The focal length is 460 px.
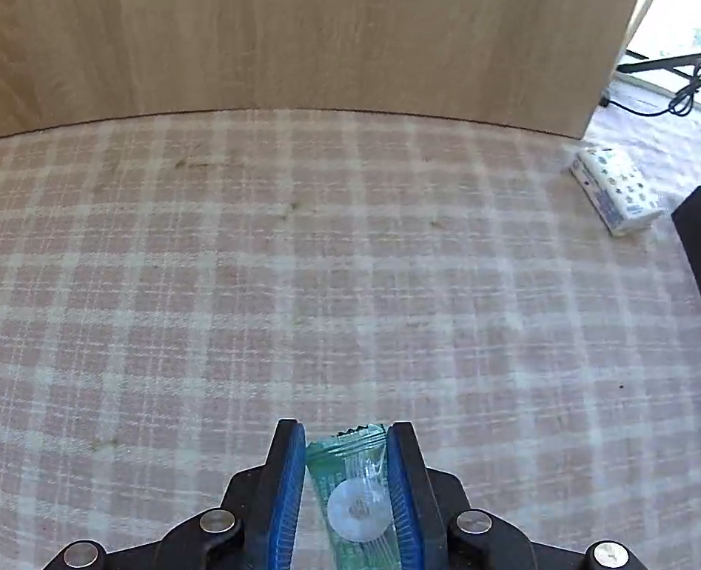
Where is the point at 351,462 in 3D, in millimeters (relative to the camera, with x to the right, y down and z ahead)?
(0, 46, 112)

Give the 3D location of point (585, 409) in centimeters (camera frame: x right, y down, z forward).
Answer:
(14.8, 7.7, 25.4)

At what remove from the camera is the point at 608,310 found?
0.289m

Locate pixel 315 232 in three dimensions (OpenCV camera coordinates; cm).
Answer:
(-2.2, -3.4, 28.9)

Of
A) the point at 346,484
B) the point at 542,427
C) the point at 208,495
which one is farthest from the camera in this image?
the point at 542,427

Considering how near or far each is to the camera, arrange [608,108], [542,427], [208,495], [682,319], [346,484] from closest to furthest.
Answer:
[346,484]
[208,495]
[542,427]
[682,319]
[608,108]

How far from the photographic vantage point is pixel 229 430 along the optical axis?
228 mm

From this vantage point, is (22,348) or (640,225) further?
(640,225)

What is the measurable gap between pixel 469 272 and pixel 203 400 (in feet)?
0.590

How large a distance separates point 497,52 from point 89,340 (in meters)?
0.345

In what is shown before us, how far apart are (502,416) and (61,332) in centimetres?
27.0

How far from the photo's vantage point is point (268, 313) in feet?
0.853

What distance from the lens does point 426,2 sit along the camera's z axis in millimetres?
273

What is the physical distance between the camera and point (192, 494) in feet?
0.688

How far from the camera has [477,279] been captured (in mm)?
286

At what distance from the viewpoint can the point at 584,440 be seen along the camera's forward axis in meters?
0.245

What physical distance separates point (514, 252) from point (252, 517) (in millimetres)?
267

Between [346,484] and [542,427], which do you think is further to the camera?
[542,427]

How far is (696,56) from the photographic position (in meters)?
0.331

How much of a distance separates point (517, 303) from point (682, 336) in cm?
15.3

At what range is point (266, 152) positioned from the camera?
31.5 centimetres

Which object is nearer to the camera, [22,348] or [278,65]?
[22,348]

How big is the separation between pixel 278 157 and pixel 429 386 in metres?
0.187
